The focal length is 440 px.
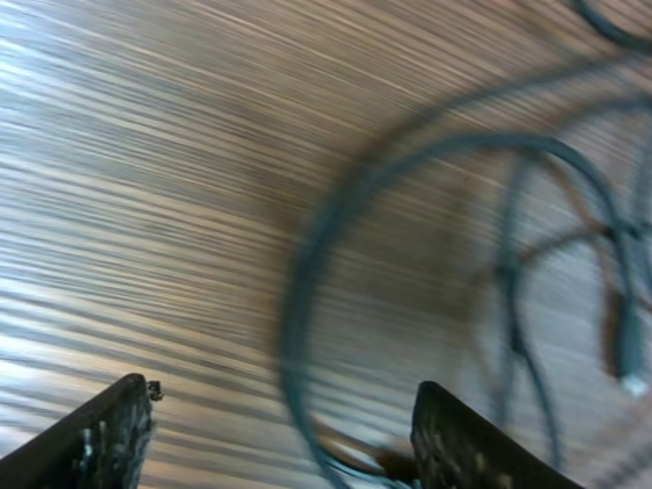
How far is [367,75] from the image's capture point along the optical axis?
126 mm

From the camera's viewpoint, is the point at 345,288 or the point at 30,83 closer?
the point at 30,83

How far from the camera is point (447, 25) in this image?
0.13 m

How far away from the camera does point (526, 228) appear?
15.3 centimetres

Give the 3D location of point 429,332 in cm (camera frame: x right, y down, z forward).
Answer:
(3.4, 2.9, 15.2)

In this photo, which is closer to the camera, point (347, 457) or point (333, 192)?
point (333, 192)

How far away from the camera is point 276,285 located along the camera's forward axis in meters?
0.13

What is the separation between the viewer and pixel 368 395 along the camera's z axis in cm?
15.1

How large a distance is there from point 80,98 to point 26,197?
0.03 metres

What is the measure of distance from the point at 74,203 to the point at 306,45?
75 millimetres

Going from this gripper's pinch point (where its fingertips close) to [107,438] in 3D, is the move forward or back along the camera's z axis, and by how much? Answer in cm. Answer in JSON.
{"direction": "back", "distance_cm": 2.3}

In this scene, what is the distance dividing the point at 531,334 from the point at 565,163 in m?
0.06

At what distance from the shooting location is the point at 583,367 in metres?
0.17

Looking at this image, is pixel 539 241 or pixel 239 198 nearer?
pixel 239 198

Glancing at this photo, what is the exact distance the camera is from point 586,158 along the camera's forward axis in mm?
154

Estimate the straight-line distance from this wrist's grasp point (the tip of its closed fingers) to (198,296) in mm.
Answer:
46

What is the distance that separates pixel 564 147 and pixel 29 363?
0.18 metres

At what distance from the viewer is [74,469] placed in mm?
61

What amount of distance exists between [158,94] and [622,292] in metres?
0.17

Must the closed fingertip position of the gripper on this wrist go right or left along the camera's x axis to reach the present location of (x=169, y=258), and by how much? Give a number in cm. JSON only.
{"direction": "left", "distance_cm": 3.5}

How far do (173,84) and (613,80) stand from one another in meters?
0.14

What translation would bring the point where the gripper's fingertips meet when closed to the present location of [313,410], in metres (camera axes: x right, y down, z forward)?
(0.005, 0.021, 0.051)

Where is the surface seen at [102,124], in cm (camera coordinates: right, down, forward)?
(-5.8, -3.1, 10.9)

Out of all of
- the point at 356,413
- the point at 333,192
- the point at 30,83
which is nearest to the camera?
the point at 30,83

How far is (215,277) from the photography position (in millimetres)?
126

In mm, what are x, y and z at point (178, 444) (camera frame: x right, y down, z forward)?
(-47, 63, 135)

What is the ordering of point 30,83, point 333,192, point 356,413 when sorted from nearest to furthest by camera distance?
point 30,83 < point 333,192 < point 356,413
